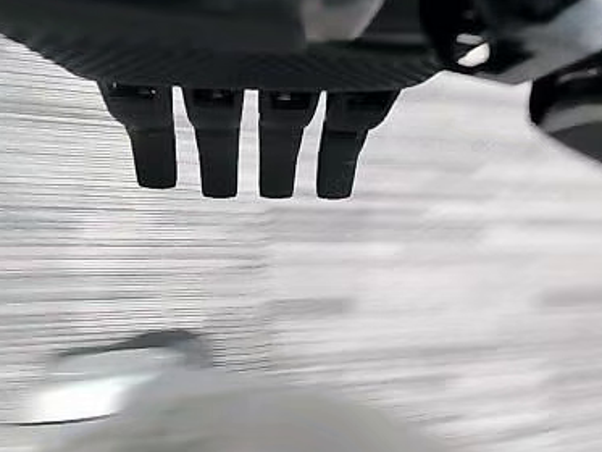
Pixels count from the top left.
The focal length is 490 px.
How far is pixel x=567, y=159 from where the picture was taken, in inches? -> about 36.5 in
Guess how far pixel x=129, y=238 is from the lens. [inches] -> about 23.7 in
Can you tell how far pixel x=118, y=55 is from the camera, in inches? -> about 2.6 in
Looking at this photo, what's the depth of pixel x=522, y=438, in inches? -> about 31.8 in
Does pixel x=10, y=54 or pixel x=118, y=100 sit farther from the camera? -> pixel x=10, y=54
